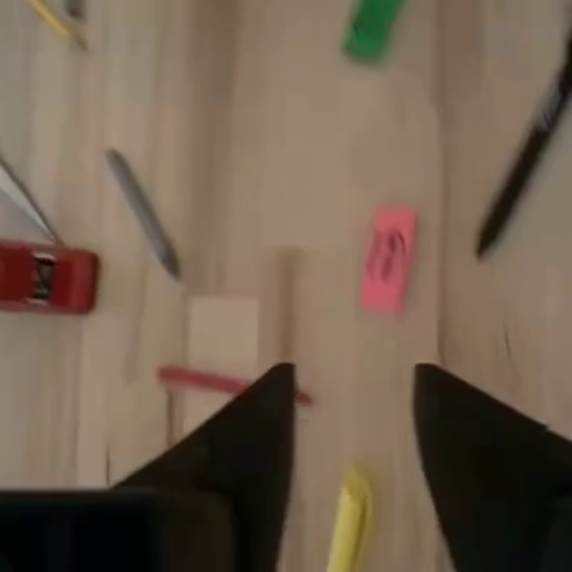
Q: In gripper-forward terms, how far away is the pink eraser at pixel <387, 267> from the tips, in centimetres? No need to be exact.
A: 15
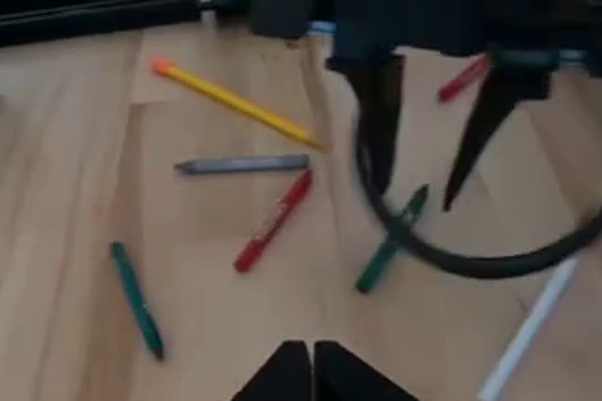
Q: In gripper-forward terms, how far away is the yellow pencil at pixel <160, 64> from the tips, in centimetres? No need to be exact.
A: 42
